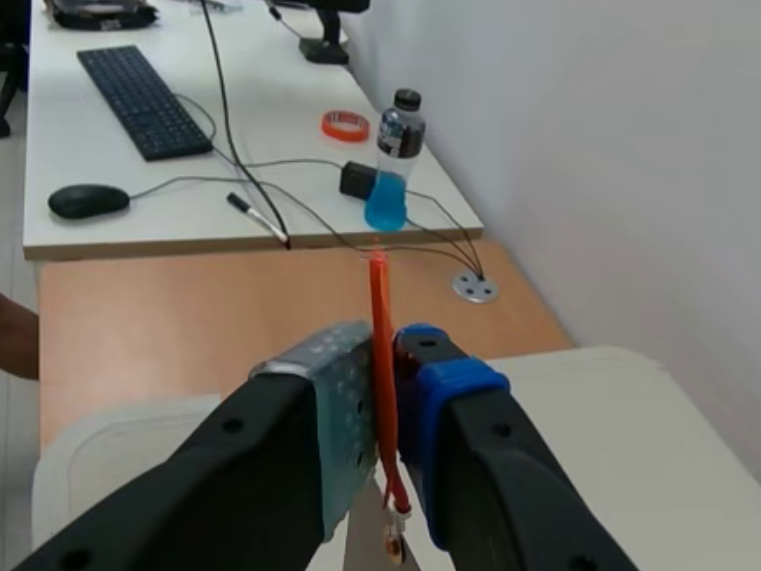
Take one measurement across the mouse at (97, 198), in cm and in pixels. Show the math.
Actual span ≈ 10.4 cm
Opposite edges: (50, 206), (127, 194)
Span in pixels = √((127 − 50)² + (206 − 194)²) = 78 px
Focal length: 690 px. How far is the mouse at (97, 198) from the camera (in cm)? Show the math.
Depth = focal length × actual span ÷ span in pixels = 690 × 10.4 ÷ 78 = 92.0 cm
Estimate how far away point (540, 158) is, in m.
1.052
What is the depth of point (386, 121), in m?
1.006
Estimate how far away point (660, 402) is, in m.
0.632
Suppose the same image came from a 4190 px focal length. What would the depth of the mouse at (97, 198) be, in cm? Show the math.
Depth = focal length × actual span ÷ span in pixels = 4190 × 10.4 ÷ 78 = 558.7 cm
